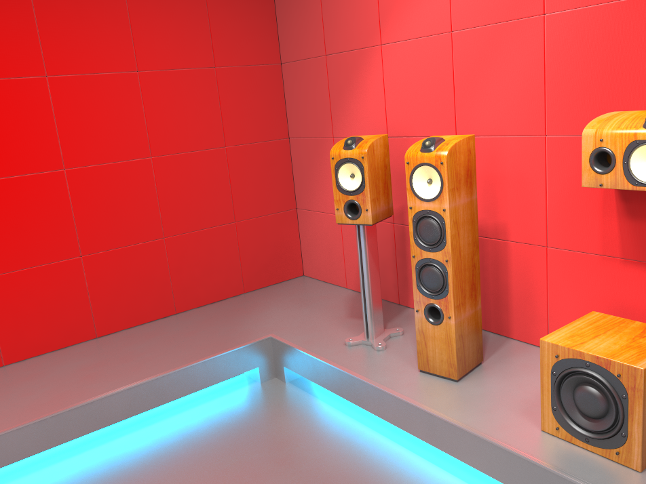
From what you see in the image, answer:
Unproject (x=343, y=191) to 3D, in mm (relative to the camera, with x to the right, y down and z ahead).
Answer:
(97, -244, 2902)

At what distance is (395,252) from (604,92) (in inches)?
59.8

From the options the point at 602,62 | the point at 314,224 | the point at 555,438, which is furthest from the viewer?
the point at 314,224

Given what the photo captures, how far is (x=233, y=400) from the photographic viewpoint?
317 centimetres

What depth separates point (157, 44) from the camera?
354 cm

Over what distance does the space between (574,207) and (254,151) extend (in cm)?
217

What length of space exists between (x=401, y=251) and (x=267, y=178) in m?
1.15

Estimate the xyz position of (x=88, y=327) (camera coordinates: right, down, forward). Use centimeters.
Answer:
(-137, 50, 352)

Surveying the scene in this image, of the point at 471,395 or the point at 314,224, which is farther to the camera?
the point at 314,224

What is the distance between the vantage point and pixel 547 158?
103 inches

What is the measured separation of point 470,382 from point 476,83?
138 centimetres

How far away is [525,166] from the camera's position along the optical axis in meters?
2.71

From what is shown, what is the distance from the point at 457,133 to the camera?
118 inches

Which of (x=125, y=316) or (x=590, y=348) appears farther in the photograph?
(x=125, y=316)

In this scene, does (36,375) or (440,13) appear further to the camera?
(36,375)

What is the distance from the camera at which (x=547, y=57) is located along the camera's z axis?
99.0 inches

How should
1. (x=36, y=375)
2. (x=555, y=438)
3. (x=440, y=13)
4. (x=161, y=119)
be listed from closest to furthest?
(x=555, y=438) < (x=440, y=13) < (x=36, y=375) < (x=161, y=119)

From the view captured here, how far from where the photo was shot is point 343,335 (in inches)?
128

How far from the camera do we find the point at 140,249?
3643 millimetres

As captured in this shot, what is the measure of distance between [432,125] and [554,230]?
2.77ft

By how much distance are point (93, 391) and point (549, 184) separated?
2.31 metres

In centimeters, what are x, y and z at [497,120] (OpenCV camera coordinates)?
(81, -56, 278)

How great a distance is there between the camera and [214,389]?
3318 millimetres
